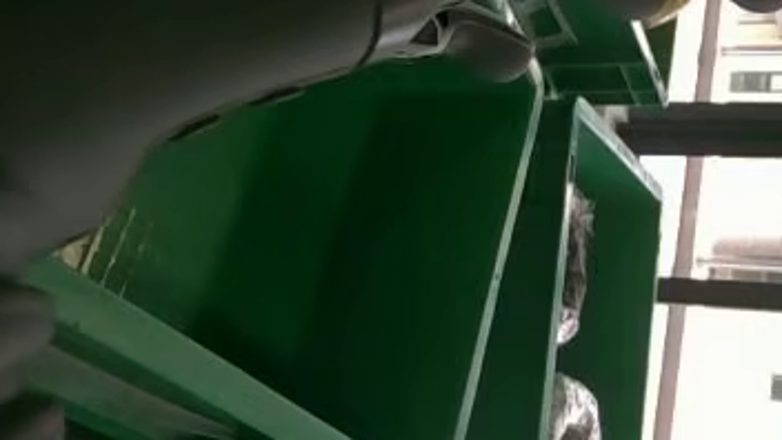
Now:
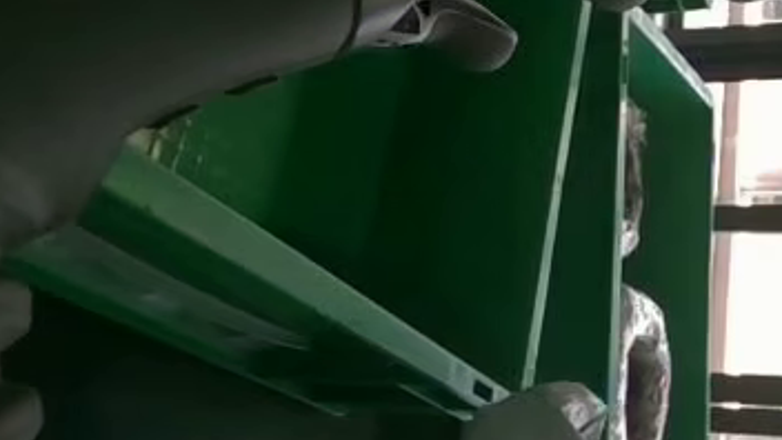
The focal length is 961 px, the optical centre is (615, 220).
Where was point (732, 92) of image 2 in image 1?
[694, 166]
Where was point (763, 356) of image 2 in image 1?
[709, 428]
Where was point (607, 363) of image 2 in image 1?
out of view
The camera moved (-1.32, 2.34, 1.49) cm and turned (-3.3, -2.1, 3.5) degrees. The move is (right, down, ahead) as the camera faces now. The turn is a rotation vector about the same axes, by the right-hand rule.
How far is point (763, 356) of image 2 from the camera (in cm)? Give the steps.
Match in image 1: (709, 428)
Lens distortion: small
With the camera's turn undone = (709, 428) rotated by (3.3, 2.1, -3.5) degrees = (754, 364)
Parallax in x = 754 - 763 = -9 px, too small to triangulate
Depth by eye ≈ 176.9 cm
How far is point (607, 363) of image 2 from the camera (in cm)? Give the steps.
Match in image 1: out of view, so can't triangulate
Depth by eye ≈ 51.9 cm
